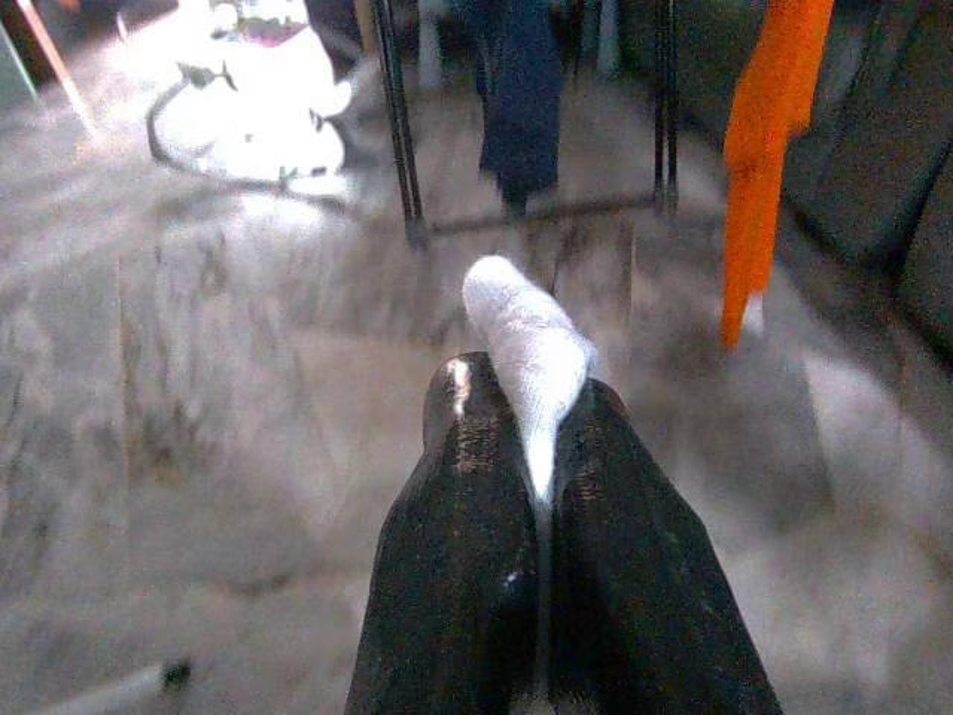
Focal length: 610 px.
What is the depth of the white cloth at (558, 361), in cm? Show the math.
Real size ≈ 1.2 cm
Edge pixels: (501, 384), (592, 349)
Size in pixels = √((592 − 501)² + (384 − 349)²) = 97 px
Depth = focal length × real size / size in pixels = 610 × 1.2 / 97 = 7.5 cm
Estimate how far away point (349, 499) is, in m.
0.880
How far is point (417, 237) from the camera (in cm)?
127.0
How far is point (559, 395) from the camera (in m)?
0.072
